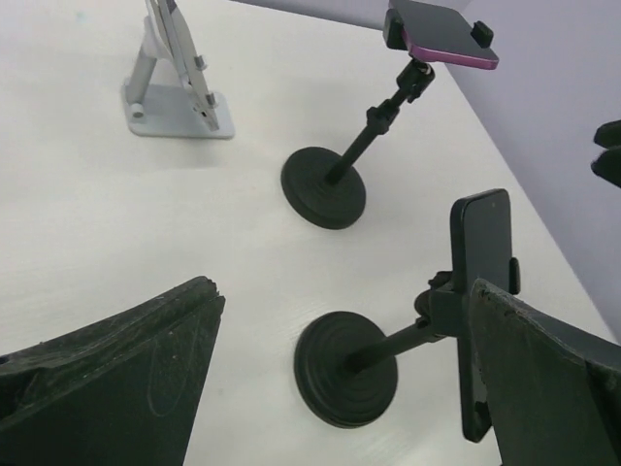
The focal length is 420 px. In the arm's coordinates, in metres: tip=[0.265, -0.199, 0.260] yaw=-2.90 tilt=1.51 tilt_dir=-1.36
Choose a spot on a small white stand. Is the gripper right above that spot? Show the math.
Small white stand: pixel (160, 112)
Where the gripper would land: (185, 415)
Error right in the image ≈ -0.098 m
Error up in the image ≈ 0.284 m
Image right, in the arm's axes = (cos(yaw), sin(yaw)) = (cos(-2.90), sin(-2.90)) = (-0.971, -0.239)
Image up, in the arm's axes = (-sin(yaw), cos(yaw)) = (0.239, -0.971)
Move = error right * image right + error up * image up = -0.098 * (-0.971, -0.239) + 0.284 * (0.239, -0.971) = (0.163, -0.252) m
Target = tip + move = (0.265, -0.199) + (0.163, -0.252) = (0.428, -0.451) m
Length of the move = sqrt(0.163^2 + (-0.252)^2) = 0.300 m
Lined up (within 0.02 m)? 0.300 >= 0.02, so no
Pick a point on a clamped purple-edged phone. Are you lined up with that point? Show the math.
Clamped purple-edged phone: pixel (428, 29)
Where the gripper would land: (185, 415)
Error right in the image ≈ 0.078 m
Error up in the image ≈ 0.265 m
Image right, in the arm's axes = (cos(yaw), sin(yaw)) = (cos(-2.90), sin(-2.90)) = (-0.971, -0.239)
Image up, in the arm's axes = (-sin(yaw), cos(yaw)) = (0.239, -0.971)
Move = error right * image right + error up * image up = 0.078 * (-0.971, -0.239) + 0.265 * (0.239, -0.971) = (-0.012, -0.276) m
Target = tip + move = (0.265, -0.199) + (-0.012, -0.276) = (0.253, -0.475) m
Length of the move = sqrt((-0.012)^2 + (-0.276)^2) = 0.276 m
Lined up (within 0.02 m)? 0.276 >= 0.02, so no
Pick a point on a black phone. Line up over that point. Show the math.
Black phone: pixel (479, 213)
Where the gripper would land: (185, 415)
Error right in the image ≈ 0.092 m
Error up in the image ≈ 0.078 m
Image right, in the arm's axes = (cos(yaw), sin(yaw)) = (cos(-2.90), sin(-2.90)) = (-0.971, -0.239)
Image up, in the arm's axes = (-sin(yaw), cos(yaw)) = (0.239, -0.971)
Move = error right * image right + error up * image up = 0.092 * (-0.971, -0.239) + 0.078 * (0.239, -0.971) = (-0.071, -0.098) m
Target = tip + move = (0.265, -0.199) + (-0.071, -0.098) = (0.194, -0.297) m
Length of the move = sqrt((-0.071)^2 + (-0.098)^2) = 0.121 m
Lined up before the move (within 0.02 m)? 0.121 >= 0.02, so no
